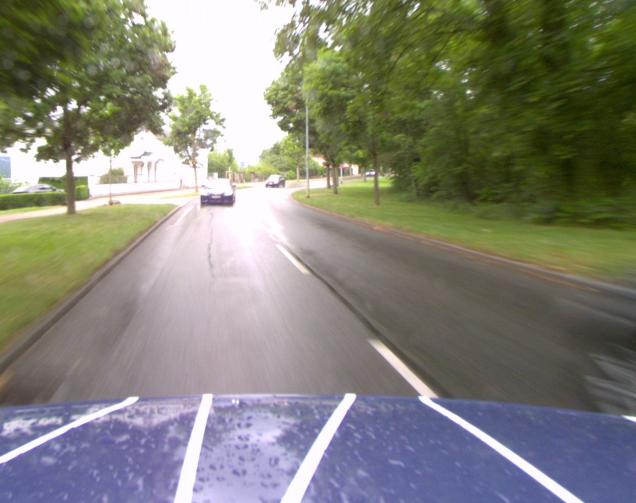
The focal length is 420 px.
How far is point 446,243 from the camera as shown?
10420mm

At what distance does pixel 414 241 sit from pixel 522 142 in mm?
3347

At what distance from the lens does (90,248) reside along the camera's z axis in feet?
26.6

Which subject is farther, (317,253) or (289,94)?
(289,94)

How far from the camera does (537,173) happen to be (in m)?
12.7

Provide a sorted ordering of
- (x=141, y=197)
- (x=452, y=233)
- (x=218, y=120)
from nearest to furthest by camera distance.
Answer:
(x=452, y=233), (x=141, y=197), (x=218, y=120)

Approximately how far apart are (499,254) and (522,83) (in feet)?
15.2

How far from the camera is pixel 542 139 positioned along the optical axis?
11.8 m

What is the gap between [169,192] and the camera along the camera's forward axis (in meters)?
37.9

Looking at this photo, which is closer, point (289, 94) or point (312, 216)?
point (312, 216)

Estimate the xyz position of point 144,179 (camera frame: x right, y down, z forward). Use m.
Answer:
(-19.64, -7.91, 44.49)

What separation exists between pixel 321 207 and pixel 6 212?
51.8 ft

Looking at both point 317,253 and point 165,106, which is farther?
point 165,106

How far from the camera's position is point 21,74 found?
4830 millimetres

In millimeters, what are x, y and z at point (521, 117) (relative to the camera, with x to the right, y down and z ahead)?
(4960, -3484, 12038)

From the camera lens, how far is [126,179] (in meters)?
38.8

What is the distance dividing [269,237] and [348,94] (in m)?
10.2

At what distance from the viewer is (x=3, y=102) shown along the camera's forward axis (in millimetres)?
5177

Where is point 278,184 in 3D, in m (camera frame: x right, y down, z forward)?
(-5.16, -8.27, 52.36)

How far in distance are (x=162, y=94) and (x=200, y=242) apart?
6.76 m

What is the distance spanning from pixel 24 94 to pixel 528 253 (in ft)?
29.8

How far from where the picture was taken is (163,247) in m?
9.53

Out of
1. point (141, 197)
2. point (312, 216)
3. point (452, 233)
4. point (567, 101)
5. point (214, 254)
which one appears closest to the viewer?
point (214, 254)
